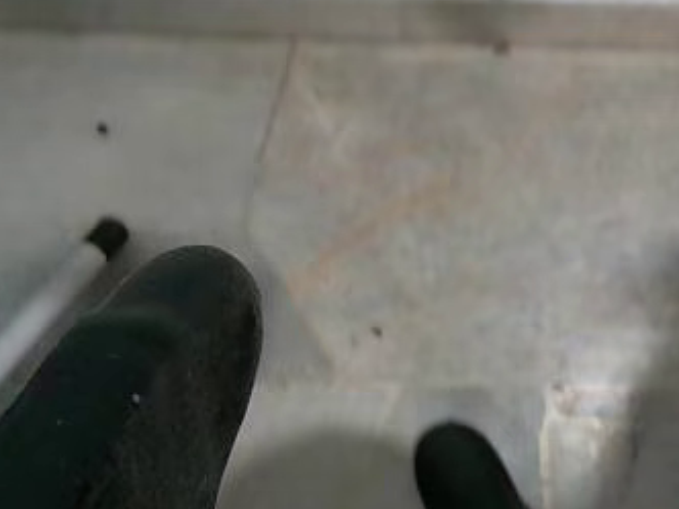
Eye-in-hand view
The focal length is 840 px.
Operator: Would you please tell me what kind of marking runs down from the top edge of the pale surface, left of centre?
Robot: It is a thin, dark line that looks like a crack or a seam.
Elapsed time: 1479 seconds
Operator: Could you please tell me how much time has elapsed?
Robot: The elapsed time is 1479 seconds.
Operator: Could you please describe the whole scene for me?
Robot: The photo looks down at a pale, greyish-beige surface with faint stains and a few small dark specks. Two dark, rounded shapes reach in from the bottom, the larger one at the left, and a light rod with a black tip lies beside it. The picture is somewhat blurry, with soft shadows towards the bottom and right.
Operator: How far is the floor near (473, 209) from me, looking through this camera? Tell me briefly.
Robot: About 67.8 cm from the camera.
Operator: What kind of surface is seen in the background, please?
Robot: A pale, stained, floor-like surface
